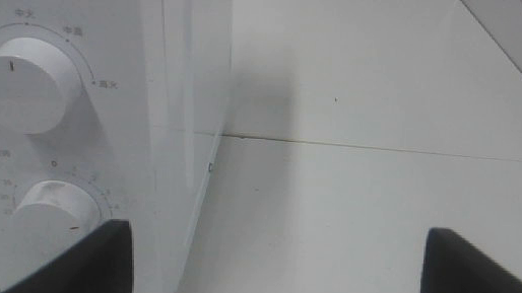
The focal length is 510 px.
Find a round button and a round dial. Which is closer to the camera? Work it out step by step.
Round button: pixel (29, 85), depth ≈ 20.4 cm
Round dial: pixel (56, 214), depth ≈ 23.8 cm
Comparison: 20.4 < 23.8
Closer: round button
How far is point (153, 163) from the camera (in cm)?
24.5
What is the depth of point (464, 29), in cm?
86.8
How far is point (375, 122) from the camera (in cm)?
57.5
